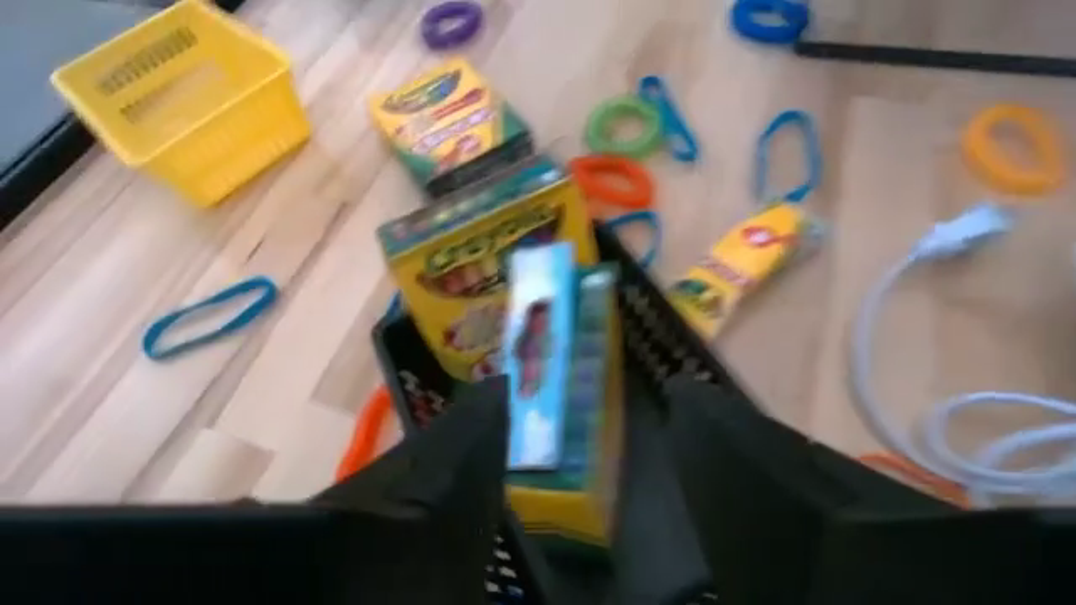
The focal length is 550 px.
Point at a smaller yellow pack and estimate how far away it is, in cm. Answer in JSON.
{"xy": [458, 135], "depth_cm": 32.4}
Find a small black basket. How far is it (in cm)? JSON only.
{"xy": [659, 565], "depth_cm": 21.2}
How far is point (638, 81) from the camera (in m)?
0.369
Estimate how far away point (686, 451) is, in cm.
9.4
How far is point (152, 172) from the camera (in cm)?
31.4
